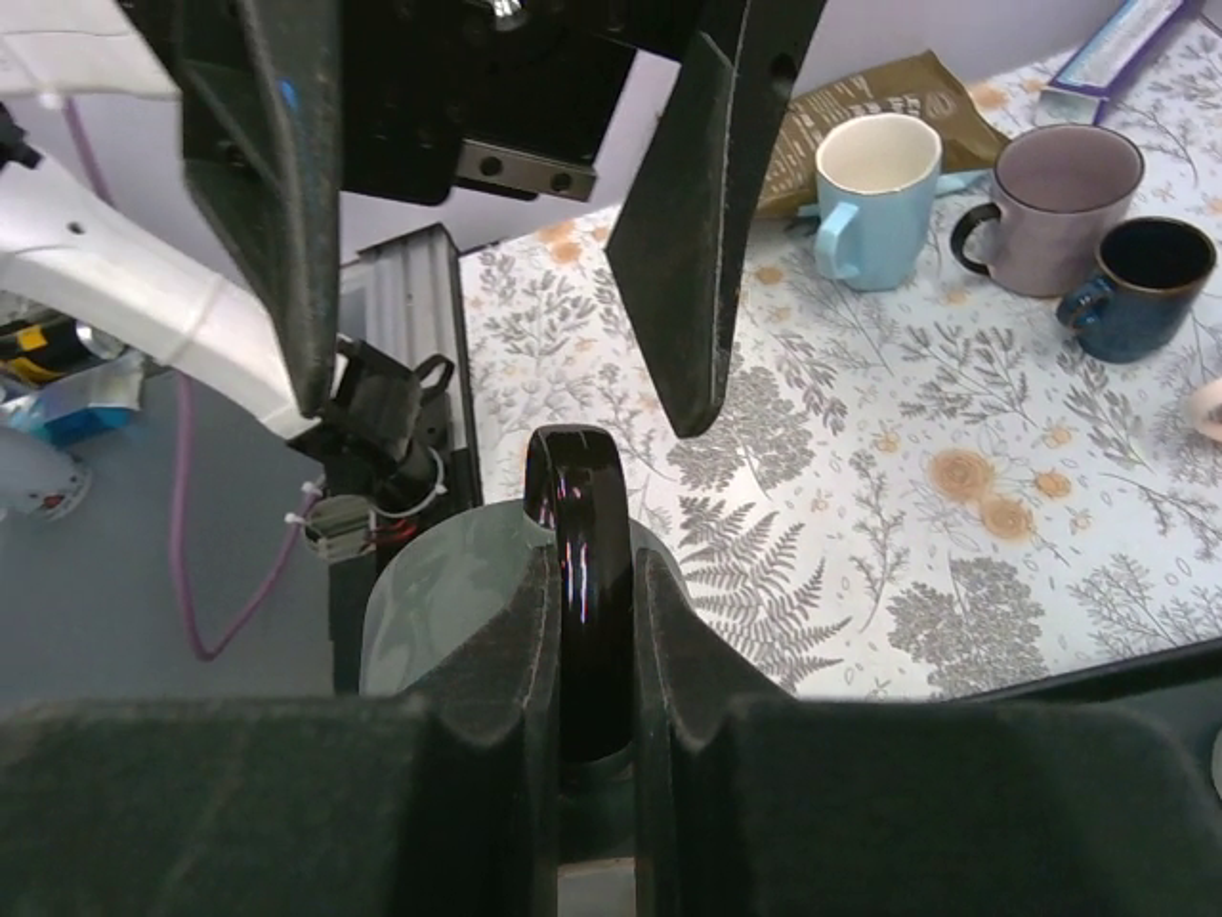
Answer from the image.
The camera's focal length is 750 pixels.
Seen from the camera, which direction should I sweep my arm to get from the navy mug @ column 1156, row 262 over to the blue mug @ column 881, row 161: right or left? left
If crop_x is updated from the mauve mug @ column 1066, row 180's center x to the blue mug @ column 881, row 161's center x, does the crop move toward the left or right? left
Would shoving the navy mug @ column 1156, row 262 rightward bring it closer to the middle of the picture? no
